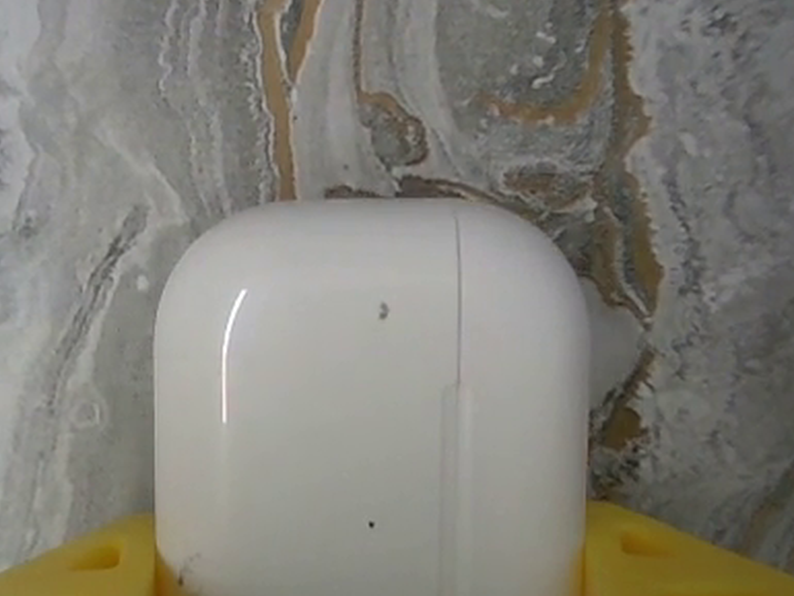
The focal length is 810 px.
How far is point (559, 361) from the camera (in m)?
0.077
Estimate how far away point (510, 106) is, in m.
0.098
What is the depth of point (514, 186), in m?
0.098
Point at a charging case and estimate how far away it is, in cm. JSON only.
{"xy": [370, 363], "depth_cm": 7.5}
